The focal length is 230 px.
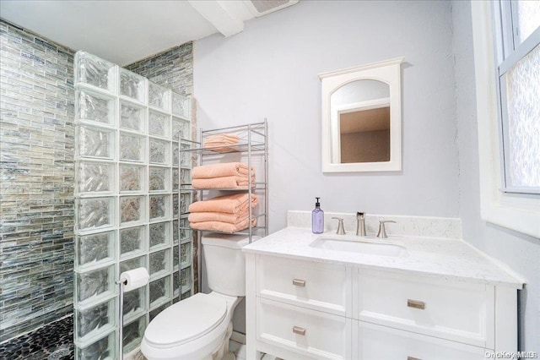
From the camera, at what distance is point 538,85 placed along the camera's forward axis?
0.64m

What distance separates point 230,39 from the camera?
180 centimetres

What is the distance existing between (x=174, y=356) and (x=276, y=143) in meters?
1.28

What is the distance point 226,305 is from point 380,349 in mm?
837

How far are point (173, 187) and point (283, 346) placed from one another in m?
1.25

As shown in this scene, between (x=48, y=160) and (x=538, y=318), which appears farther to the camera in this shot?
(x=48, y=160)

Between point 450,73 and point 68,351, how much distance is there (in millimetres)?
2812

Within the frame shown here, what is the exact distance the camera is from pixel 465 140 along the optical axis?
3.58ft

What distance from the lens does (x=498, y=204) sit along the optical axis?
0.81 metres

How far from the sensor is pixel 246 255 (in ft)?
3.67

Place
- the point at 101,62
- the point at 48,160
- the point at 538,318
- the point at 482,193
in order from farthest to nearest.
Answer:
the point at 48,160
the point at 101,62
the point at 482,193
the point at 538,318

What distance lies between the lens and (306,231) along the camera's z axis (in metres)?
1.44

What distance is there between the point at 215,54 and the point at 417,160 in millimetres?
1652

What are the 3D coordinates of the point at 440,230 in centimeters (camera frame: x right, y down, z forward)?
(89, 26, 121)

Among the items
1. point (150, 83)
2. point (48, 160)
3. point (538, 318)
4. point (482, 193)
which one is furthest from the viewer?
point (48, 160)

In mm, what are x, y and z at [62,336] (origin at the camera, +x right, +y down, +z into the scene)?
(-1492, 1128, 1654)

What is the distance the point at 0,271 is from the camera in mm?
1574

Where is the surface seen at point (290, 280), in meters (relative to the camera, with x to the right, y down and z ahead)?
(0.09, 0.45, 1.02)

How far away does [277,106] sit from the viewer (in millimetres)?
1602

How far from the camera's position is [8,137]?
5.31 ft

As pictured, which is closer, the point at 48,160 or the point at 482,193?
the point at 482,193

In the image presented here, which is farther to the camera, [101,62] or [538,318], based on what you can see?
[101,62]

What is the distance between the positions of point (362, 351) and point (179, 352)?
785 mm
